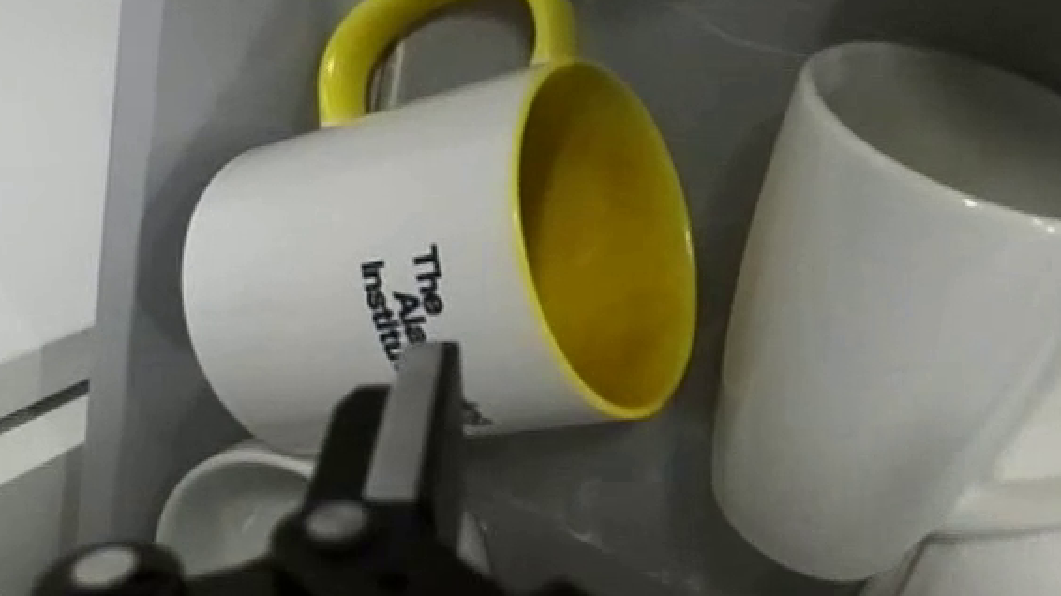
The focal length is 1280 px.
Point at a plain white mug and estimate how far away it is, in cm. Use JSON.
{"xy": [958, 210], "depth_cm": 21.8}
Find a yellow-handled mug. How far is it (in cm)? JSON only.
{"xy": [467, 220], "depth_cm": 25.9}
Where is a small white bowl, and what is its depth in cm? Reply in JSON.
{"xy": [242, 486], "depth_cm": 35.7}
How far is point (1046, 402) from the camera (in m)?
0.270
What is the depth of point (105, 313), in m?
0.332
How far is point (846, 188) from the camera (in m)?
0.231
